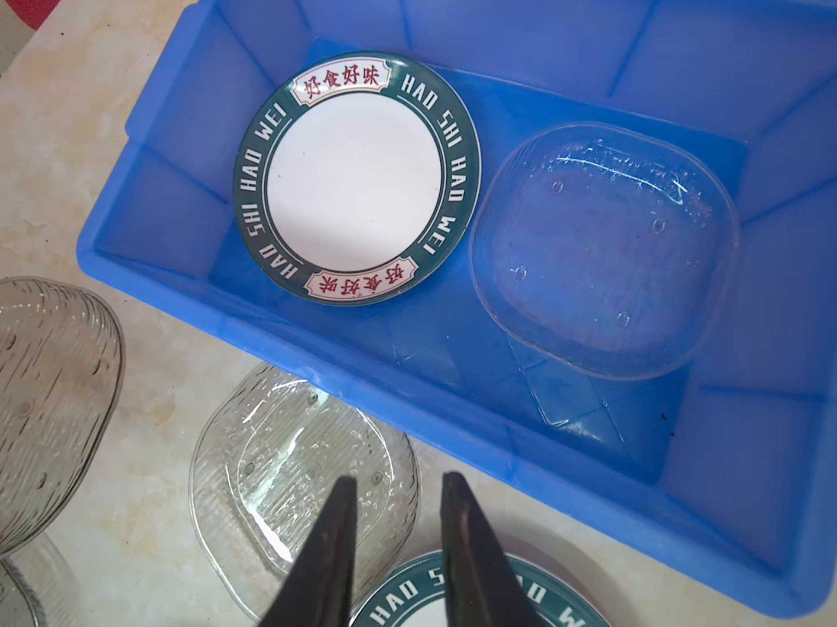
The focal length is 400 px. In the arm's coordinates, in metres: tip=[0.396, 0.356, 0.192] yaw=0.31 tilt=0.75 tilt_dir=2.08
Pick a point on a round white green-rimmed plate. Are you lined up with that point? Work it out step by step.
Round white green-rimmed plate: at (357, 169)
Spot straight below the gripper: (427, 447)
Offset right in the picture: about -0.055 m
Offset up in the picture: about 0.170 m
Picture right, in the arm's axes = (cos(yaw), sin(yaw)) = (cos(0.31), sin(0.31)) = (0.952, 0.305)
Picture up, in the arm's axes = (-sin(yaw), cos(yaw)) = (-0.305, 0.952)
Move = offset right * picture right + offset up * picture up = -0.055 * (0.952, 0.305) + 0.170 * (-0.305, 0.952) = (-0.104, 0.145) m
Goal = tip + move = (0.396, 0.356) + (-0.104, 0.145) = (0.292, 0.501) m
Length of the move = sqrt((-0.104)^2 + 0.145^2) = 0.178 m
Lined up (within 0.02 m)? 0.178 >= 0.02, so no
